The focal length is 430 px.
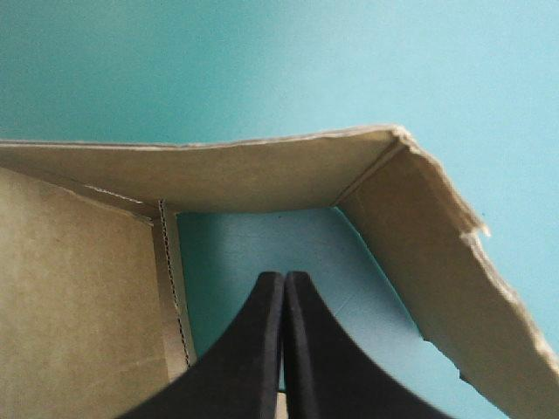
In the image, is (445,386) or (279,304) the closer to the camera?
(279,304)

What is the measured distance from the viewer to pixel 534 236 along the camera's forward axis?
0.869ft

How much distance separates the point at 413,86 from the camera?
0.277m

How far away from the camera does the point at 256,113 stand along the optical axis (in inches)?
11.02

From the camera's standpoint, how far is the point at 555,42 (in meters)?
0.274

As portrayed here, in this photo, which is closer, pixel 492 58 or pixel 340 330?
pixel 340 330

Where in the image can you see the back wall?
[263,175]

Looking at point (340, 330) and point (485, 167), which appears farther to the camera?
point (485, 167)

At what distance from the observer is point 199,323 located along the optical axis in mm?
252

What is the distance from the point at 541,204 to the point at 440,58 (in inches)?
4.30

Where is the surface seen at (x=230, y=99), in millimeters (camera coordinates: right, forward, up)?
(-32, 282, 59)

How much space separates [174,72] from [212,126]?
45mm

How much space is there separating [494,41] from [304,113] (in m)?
0.128

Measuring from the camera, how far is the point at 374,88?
0.913ft

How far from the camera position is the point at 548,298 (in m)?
0.261

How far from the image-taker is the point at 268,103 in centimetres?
28.1

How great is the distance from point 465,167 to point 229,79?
0.526 feet

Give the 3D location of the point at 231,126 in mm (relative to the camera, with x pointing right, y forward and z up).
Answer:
(-30, 279, 41)
